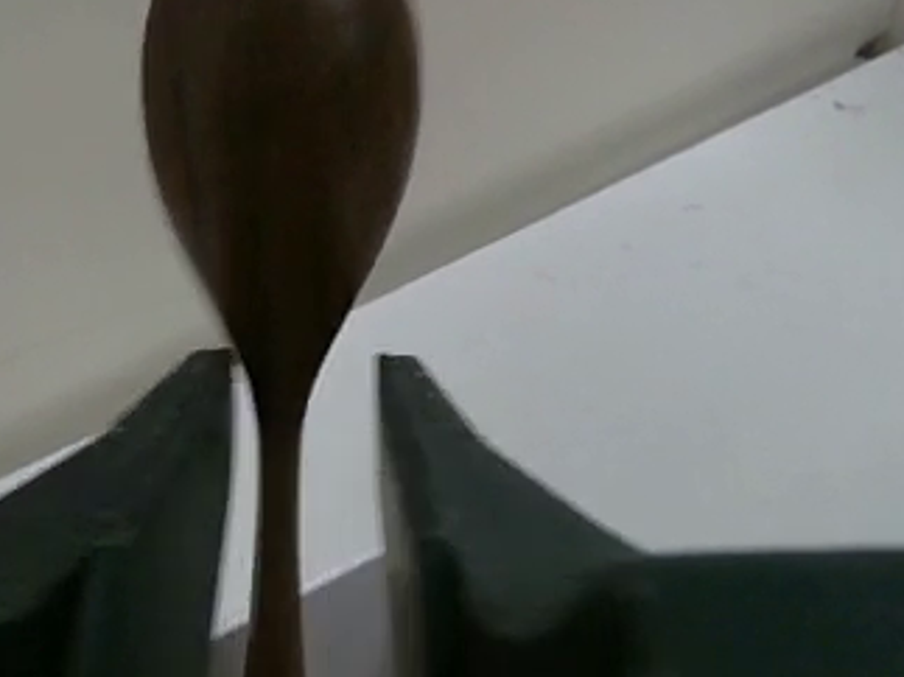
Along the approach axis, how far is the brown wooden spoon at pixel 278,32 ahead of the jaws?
about 8 mm
